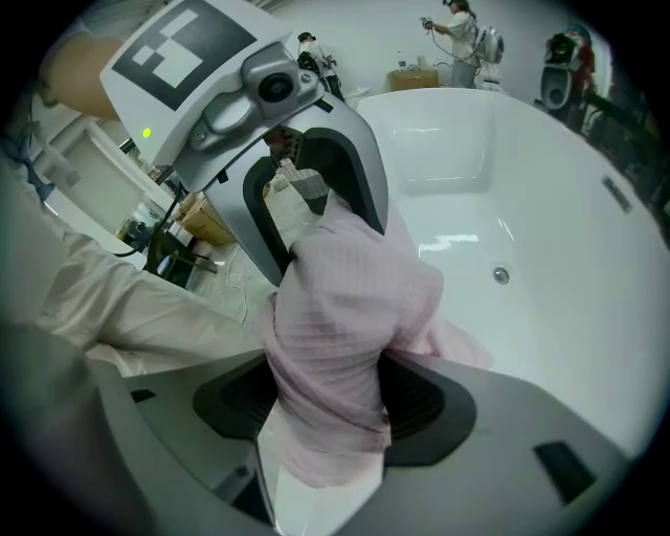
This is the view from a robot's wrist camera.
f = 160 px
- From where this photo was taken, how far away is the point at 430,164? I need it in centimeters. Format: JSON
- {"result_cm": 62.6}
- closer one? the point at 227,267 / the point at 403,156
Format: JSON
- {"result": "point at 403,156"}
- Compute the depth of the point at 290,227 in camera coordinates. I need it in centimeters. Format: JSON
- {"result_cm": 116.5}
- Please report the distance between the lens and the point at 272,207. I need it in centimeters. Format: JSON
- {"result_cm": 142.8}
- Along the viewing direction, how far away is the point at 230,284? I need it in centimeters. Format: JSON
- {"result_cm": 115.8}
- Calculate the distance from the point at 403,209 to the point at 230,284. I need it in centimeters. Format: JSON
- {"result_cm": 131.5}
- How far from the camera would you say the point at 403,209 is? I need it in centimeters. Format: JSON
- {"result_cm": 70.4}
